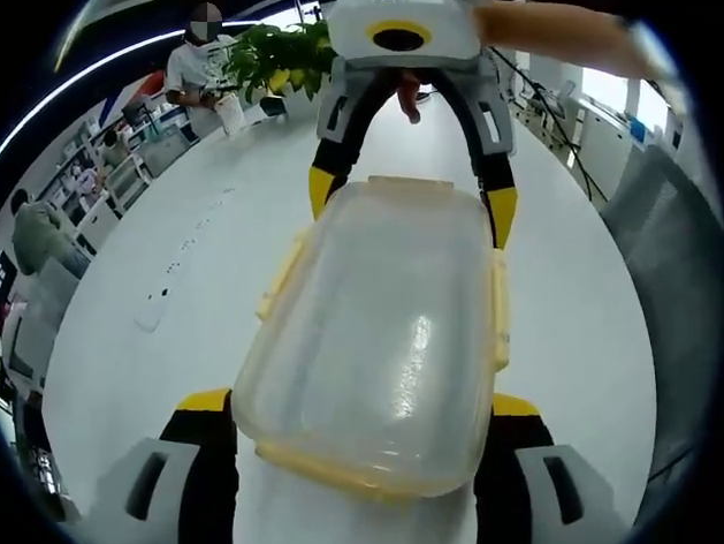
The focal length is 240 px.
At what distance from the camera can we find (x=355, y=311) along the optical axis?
101mm

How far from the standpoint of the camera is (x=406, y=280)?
0.350 ft

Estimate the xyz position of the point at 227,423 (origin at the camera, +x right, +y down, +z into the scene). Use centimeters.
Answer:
(-5.2, 5.8, 7.0)

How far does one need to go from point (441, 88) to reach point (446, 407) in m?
0.17

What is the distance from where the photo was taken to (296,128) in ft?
1.70

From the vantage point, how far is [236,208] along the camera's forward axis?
317mm

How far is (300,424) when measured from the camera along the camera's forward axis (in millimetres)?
75

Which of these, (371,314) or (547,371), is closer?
(371,314)

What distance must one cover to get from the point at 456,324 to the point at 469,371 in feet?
0.07

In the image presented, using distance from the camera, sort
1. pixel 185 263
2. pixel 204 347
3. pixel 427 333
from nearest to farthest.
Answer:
pixel 427 333 < pixel 204 347 < pixel 185 263

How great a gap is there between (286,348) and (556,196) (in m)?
0.38

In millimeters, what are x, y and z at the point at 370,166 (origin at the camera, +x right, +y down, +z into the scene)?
(12, -151, 327)

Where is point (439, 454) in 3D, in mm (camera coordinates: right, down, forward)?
(27, 62, 63)

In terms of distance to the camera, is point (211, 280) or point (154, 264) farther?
point (154, 264)

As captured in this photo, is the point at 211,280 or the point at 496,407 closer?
the point at 496,407

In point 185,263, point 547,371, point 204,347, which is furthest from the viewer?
point 185,263

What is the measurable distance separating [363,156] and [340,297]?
0.31 m

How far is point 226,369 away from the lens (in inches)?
6.64

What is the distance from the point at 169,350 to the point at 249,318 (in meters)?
0.11

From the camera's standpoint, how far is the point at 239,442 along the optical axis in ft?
0.43

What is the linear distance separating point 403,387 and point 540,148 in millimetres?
539

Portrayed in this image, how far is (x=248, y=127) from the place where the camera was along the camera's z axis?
675 mm

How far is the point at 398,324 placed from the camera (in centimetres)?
9.5
